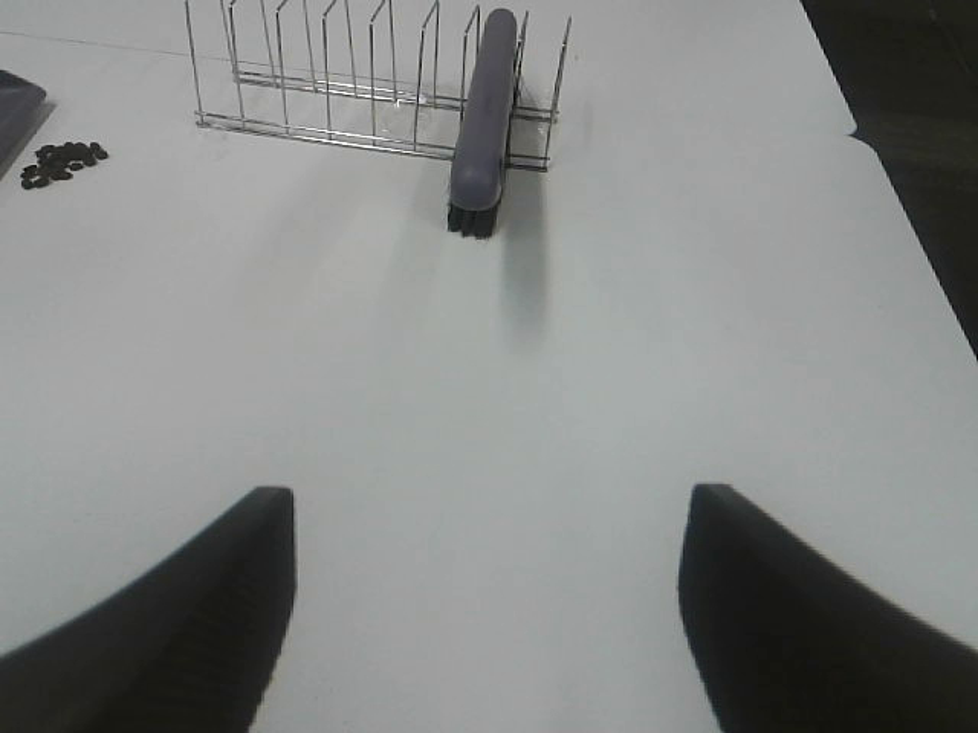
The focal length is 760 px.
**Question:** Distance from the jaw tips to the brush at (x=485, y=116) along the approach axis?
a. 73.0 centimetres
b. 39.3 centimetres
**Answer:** b. 39.3 centimetres

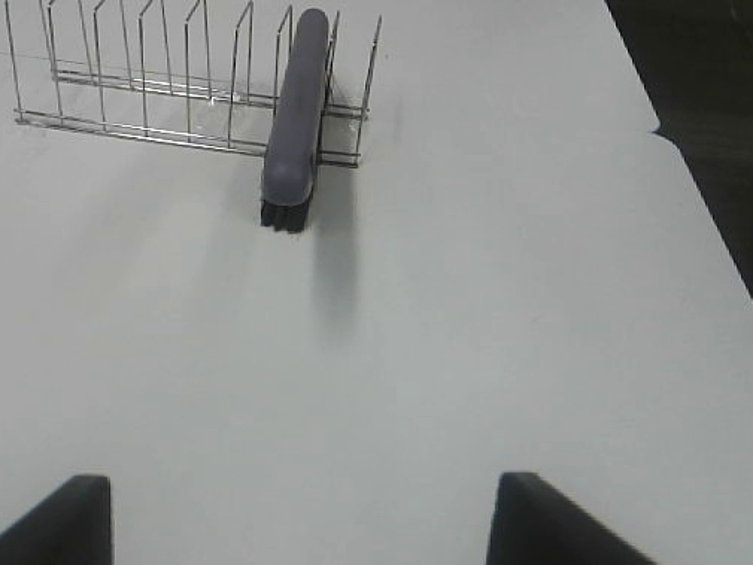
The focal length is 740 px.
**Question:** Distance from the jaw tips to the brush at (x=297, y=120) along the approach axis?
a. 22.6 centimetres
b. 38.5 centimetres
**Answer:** b. 38.5 centimetres

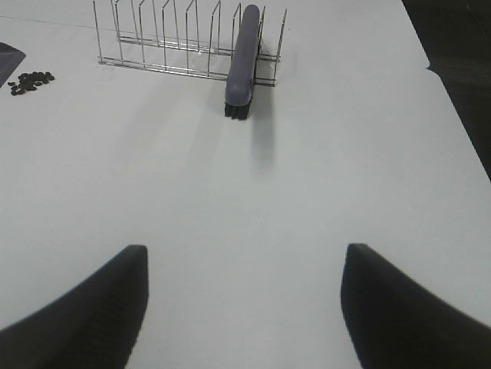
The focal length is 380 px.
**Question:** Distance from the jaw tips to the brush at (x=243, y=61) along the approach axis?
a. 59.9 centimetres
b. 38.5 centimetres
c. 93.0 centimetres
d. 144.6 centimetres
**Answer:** b. 38.5 centimetres

